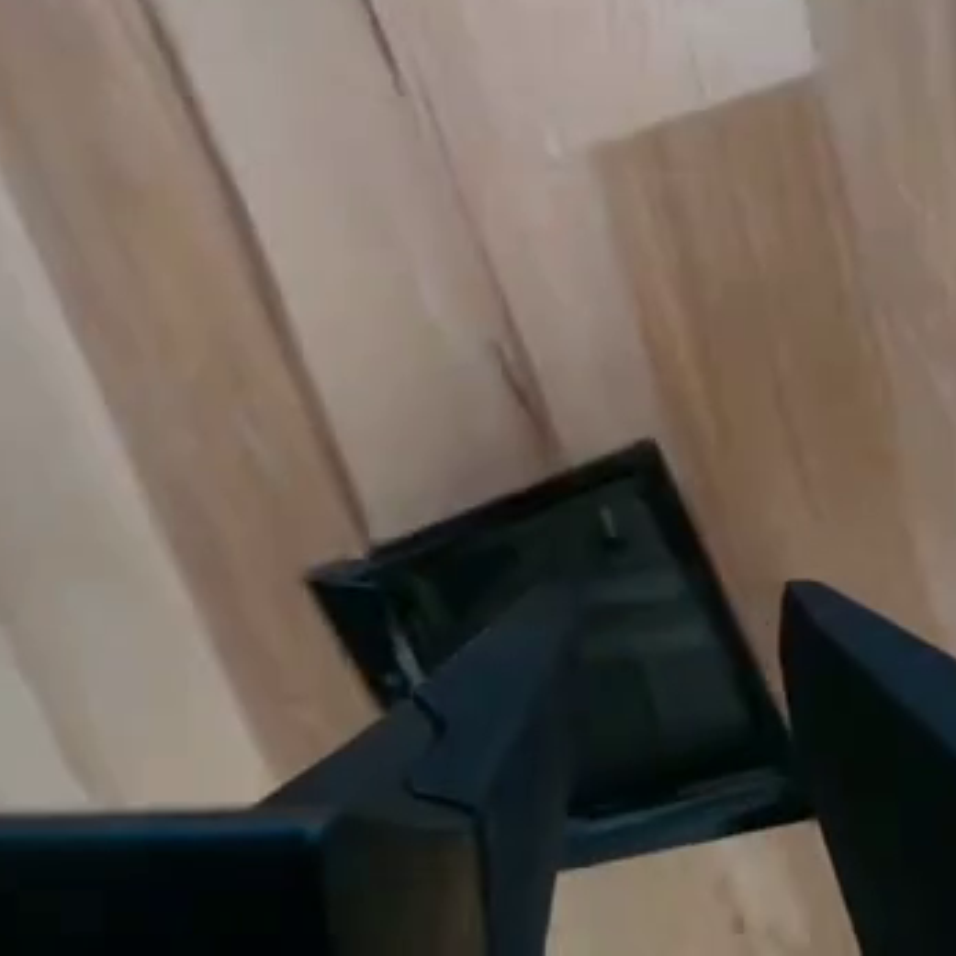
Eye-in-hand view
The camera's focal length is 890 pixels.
Along the approach vector, what's the offset from the TCP to the square plate @ (x=659, y=626) (metres)? Just the number.
=> 0.023
hand lined up w/ the square plate @ (x=659, y=626) to within 0.04 meters? True or false?
=> True
